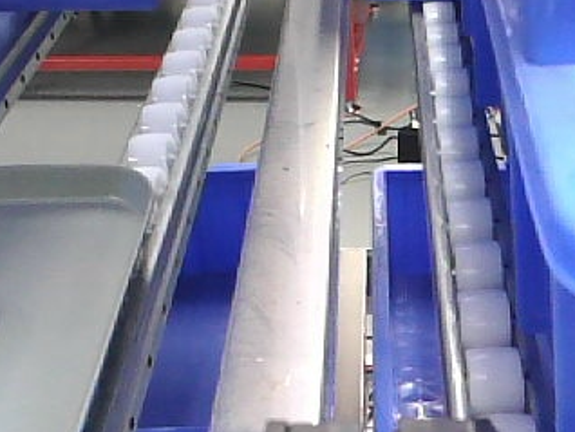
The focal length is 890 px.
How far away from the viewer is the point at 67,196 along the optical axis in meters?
0.472

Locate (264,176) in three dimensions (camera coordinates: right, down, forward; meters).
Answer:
(-0.011, -0.020, 0.441)

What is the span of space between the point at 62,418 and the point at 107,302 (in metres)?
0.069

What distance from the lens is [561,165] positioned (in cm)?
18.3

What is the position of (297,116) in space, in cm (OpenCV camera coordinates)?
(0.5, -5.4, 48.7)

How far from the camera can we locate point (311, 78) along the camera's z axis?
0.524 metres

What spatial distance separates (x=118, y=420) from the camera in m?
0.372

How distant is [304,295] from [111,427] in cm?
9.4

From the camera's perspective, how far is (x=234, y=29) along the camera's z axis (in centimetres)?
70.1

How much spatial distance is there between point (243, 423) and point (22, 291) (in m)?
0.154

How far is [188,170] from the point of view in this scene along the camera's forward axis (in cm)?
52.7

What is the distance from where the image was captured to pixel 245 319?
0.353 metres

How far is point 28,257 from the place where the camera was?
437 millimetres

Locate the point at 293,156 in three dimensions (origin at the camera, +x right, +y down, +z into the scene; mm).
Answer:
(3, -30, 452)

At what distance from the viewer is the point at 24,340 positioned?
1.269ft

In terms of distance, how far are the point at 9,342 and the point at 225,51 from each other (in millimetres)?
334

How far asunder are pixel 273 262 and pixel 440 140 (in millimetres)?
179
